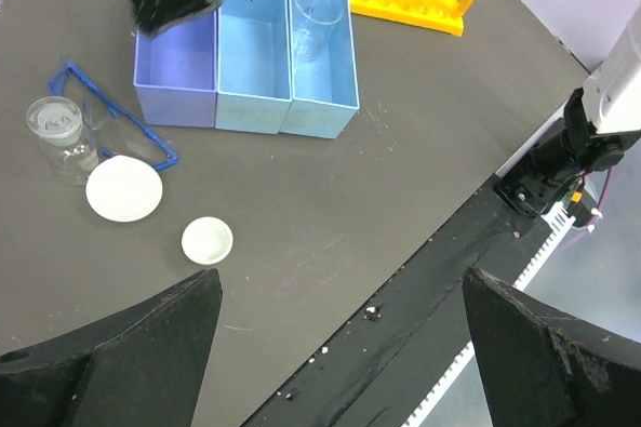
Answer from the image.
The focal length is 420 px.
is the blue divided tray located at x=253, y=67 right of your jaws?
Nope.
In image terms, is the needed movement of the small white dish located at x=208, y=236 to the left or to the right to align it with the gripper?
Right.
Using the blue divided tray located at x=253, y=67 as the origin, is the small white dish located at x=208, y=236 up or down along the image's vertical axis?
Down.
